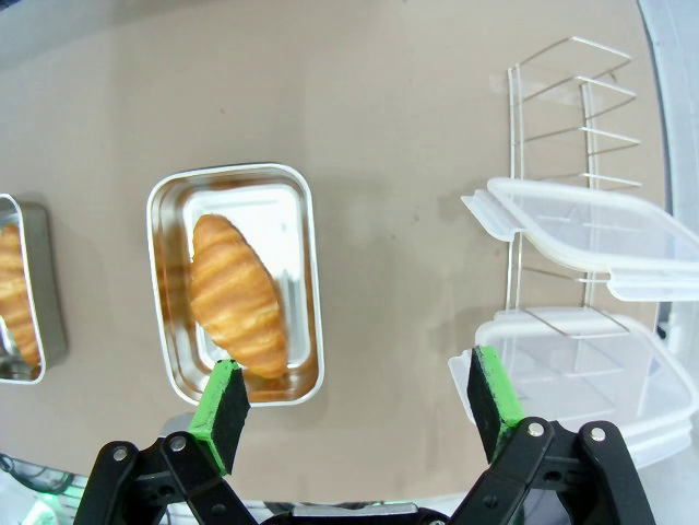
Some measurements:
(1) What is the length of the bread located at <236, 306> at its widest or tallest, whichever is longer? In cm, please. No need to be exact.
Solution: It's 14 cm long.
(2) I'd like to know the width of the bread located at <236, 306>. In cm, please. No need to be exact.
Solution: That'd be about 7 cm.
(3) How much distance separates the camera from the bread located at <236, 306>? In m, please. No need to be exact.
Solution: The bread located at <236, 306> sits about 0.30 m away.
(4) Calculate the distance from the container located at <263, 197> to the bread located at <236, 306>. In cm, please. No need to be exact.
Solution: Estimated: 10 cm.
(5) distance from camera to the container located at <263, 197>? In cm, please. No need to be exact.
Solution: About 33 cm from the camera.
